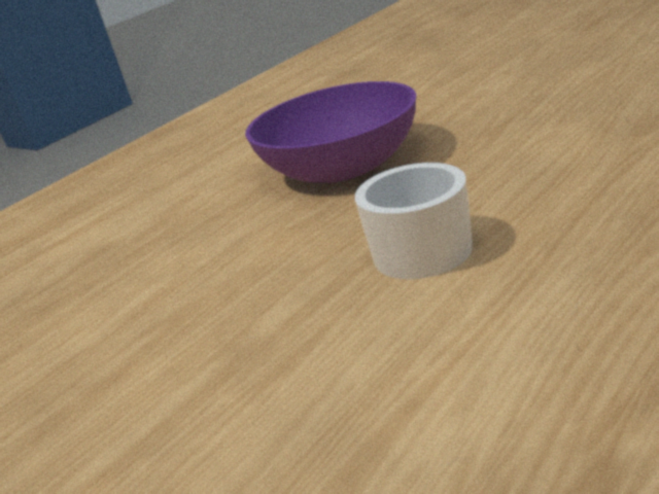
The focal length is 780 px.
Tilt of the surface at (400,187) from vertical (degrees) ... 2 deg
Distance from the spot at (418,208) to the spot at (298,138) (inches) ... 8.0 inches
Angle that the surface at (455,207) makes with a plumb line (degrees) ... 2 deg
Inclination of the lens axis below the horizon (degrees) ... 27 deg
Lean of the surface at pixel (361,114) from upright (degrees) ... 35 deg
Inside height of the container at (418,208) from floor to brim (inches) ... 1.2 inches
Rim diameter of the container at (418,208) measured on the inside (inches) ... 1.7 inches
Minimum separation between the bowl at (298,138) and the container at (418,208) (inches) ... 2.3 inches
